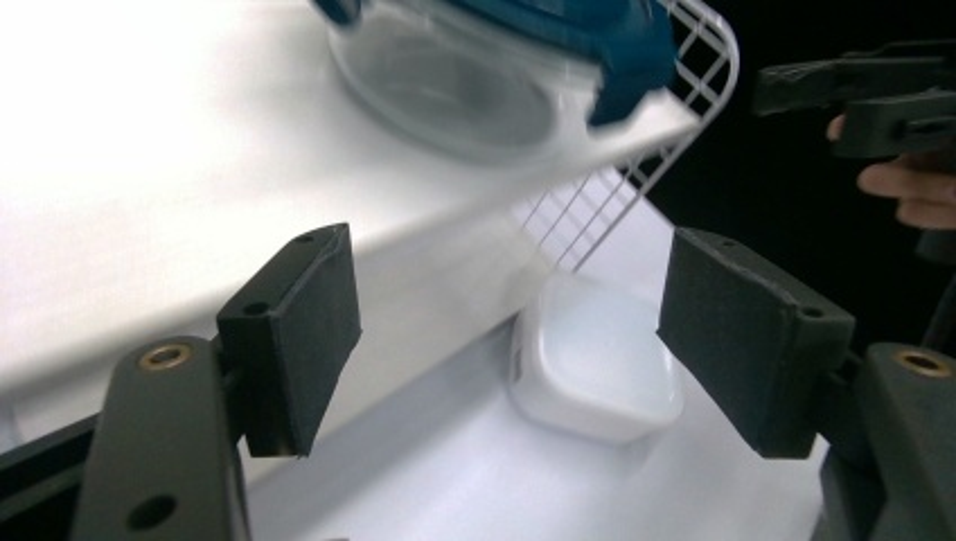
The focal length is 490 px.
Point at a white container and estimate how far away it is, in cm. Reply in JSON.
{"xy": [596, 377], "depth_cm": 34.1}
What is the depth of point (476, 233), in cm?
45.9
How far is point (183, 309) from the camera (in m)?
0.125
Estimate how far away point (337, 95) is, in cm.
20.1
